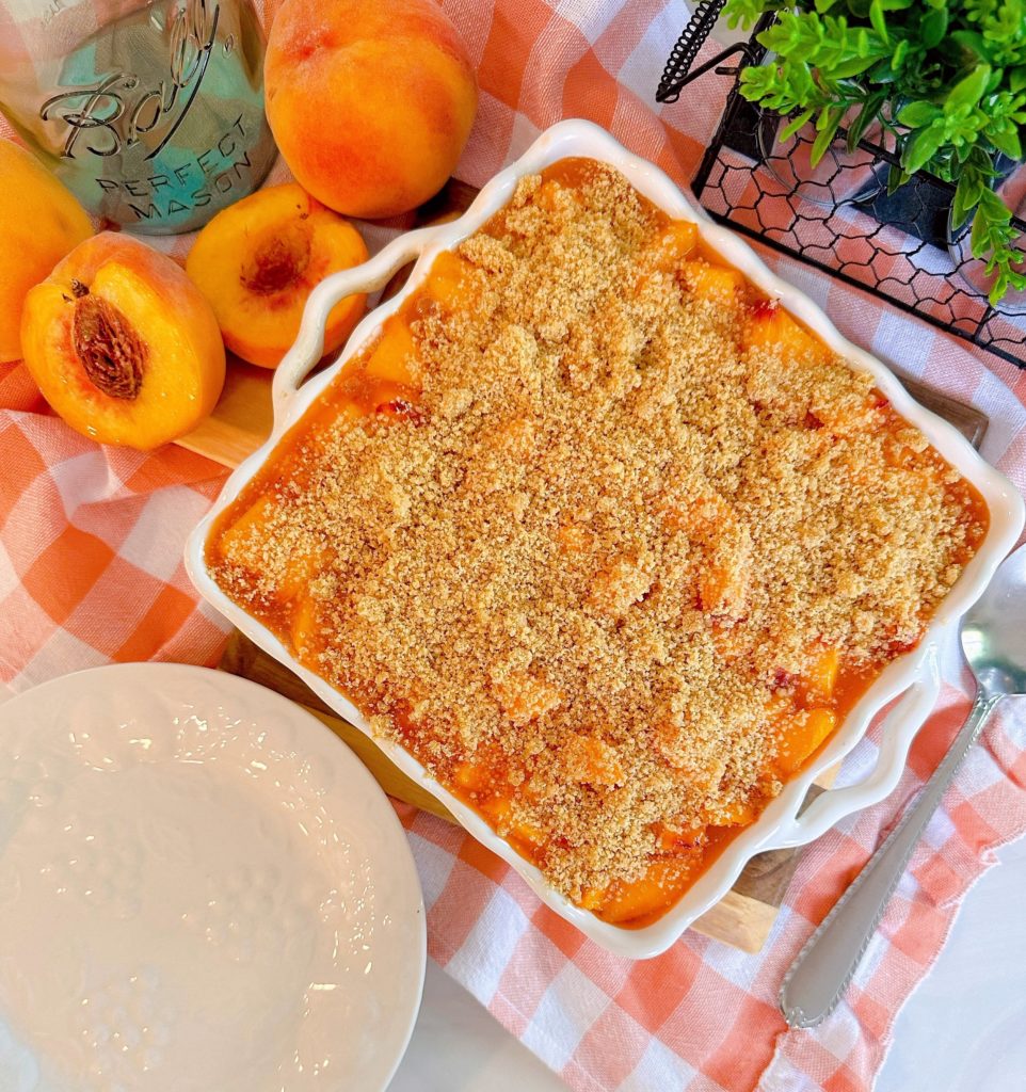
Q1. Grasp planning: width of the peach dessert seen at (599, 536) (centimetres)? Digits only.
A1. 19.7

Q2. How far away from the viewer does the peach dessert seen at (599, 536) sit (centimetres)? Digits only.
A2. 42.9

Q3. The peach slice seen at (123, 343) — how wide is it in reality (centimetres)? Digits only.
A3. 6.9

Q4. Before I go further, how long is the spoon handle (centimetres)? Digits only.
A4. 14.3

